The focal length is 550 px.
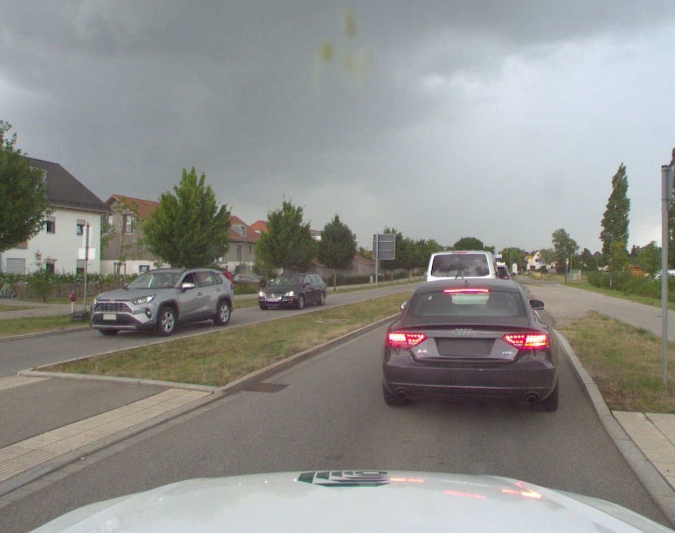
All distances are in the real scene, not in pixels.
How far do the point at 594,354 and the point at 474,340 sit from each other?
4697 millimetres

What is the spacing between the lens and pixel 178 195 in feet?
90.6

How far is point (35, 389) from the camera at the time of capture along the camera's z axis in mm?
6950

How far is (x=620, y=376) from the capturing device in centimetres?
706

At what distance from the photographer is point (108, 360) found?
8.82 m

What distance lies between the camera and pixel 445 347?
522 cm

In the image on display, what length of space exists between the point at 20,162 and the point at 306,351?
13.0 metres

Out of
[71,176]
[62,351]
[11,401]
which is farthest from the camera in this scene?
[71,176]

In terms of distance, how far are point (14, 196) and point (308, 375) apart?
13.5 metres

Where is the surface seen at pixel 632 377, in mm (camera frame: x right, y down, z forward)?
(3370, 1259, 6260)

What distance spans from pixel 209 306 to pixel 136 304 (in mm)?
2540

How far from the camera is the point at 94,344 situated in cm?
1179

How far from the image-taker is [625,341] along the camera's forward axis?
408 inches

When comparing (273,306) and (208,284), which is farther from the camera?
(273,306)

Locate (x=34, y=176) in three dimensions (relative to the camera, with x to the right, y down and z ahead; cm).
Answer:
(-979, -286, 1750)

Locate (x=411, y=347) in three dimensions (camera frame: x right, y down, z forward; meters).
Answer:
(0.72, 0.79, 5.37)

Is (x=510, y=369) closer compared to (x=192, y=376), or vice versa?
(x=510, y=369)

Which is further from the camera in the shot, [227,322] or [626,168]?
[626,168]

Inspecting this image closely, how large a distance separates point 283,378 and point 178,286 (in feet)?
22.0

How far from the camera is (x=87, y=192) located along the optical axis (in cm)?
4252

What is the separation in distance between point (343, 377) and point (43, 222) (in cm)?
1452

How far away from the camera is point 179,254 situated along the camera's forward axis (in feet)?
89.6

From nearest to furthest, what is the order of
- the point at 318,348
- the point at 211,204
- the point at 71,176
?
the point at 318,348 → the point at 211,204 → the point at 71,176
